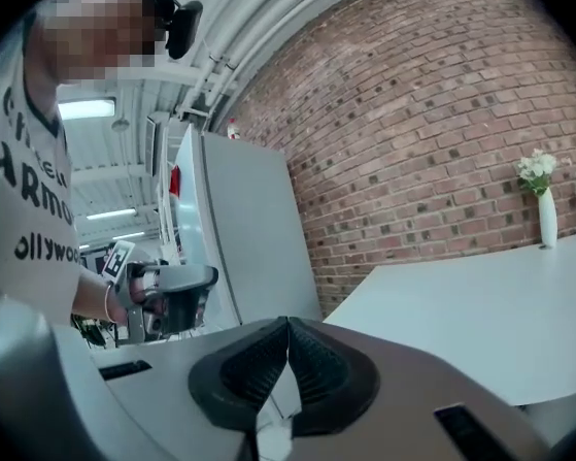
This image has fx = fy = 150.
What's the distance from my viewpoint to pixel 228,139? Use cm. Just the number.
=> 64.3
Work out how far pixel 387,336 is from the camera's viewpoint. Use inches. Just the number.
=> 9.7
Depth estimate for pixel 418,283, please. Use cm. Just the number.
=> 40.2
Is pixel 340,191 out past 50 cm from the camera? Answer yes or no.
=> Yes.
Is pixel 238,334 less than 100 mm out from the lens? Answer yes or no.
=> Yes.
